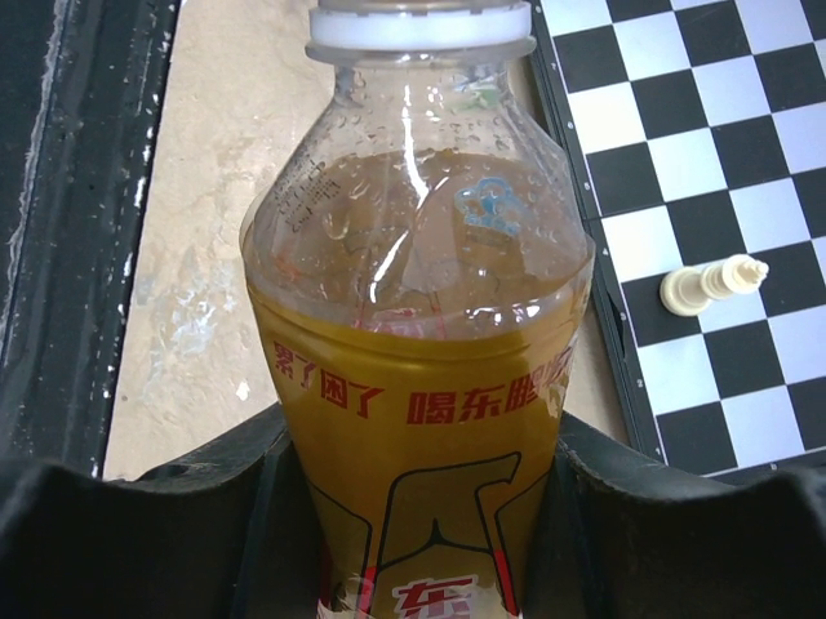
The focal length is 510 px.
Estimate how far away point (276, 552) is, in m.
0.08
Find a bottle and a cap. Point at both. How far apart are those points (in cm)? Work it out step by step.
Bottle: at (417, 248), depth ≈ 6.6 cm
Cap: at (342, 25), depth ≈ 6.2 cm
Difference in the image plane ≈ 2.8 cm
Depth difference = 6.6 − 6.2 = 0.4 cm
Distance = √(difference in the image plane² + depth difference²) = √(2.8² + 0.4²) = 2.8 cm
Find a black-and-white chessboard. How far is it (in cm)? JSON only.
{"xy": [687, 108], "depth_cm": 27.5}
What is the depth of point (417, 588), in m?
0.09
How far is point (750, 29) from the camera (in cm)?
28.0
